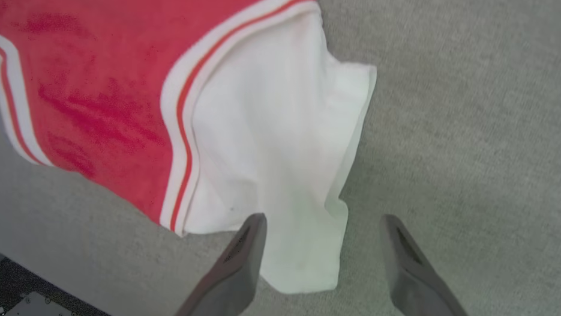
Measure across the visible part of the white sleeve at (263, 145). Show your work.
Physical size: about 8.3 cm
Edge pixels: (194, 132), (352, 162)
Size in pixels = sqrt((352 - 194)^2 + (162 - 132)^2) = 161 px
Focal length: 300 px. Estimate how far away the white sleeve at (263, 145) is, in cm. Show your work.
Distance from the camera = focal length * physical size / size in pixels = 300 * 8.3 / 161 = 15.5 cm
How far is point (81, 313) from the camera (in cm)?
39.1
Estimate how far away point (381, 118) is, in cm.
16.8
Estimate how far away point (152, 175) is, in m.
0.162
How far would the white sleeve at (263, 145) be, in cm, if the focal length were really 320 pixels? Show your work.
Distance from the camera = focal length * physical size / size in pixels = 320 * 8.3 / 161 = 16.5 cm
